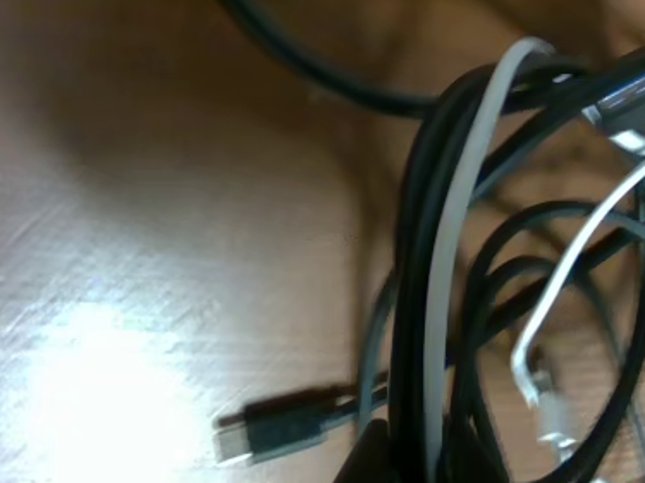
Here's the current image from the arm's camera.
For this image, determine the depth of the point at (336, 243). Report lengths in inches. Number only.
5.5
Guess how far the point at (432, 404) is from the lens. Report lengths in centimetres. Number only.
7.7
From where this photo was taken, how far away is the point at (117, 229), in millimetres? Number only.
128
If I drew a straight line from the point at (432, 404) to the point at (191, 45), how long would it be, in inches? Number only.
3.4
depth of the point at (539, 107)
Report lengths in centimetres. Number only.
13.6
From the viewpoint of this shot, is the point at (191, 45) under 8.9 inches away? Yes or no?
Yes.
